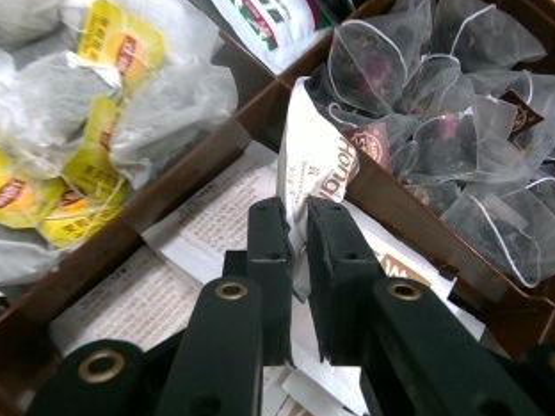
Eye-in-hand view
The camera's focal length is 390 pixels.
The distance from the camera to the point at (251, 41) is 0.145 meters.
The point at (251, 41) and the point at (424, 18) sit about 0.090 meters from each other.
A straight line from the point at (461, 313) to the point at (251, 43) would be 0.135 meters long.
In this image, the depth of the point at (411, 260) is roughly 0.152 meters.
